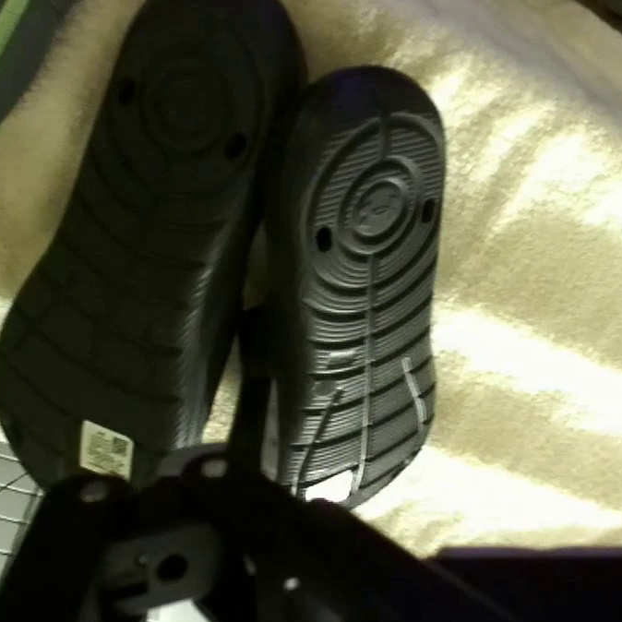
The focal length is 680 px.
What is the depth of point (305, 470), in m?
0.354
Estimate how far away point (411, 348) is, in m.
0.348
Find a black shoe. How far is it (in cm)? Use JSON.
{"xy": [115, 338], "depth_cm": 31.3}
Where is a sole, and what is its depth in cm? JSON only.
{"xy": [357, 155], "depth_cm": 26.1}
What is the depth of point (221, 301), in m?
0.312
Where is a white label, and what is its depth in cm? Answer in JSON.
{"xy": [107, 448], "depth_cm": 32.5}
